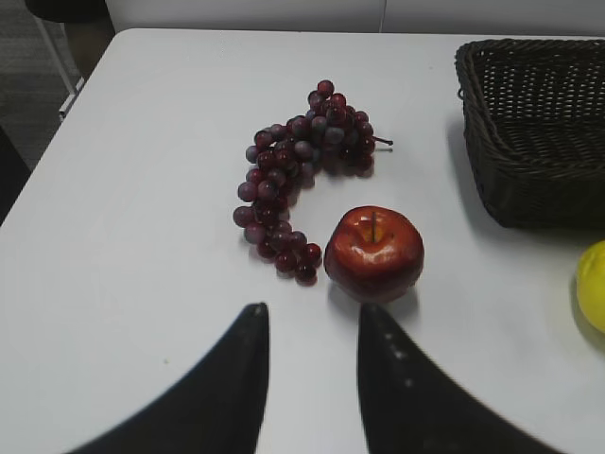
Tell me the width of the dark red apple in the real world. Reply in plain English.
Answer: That'd be about 68 mm.
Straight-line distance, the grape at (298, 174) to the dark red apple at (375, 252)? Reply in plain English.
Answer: Roughly 164 mm.
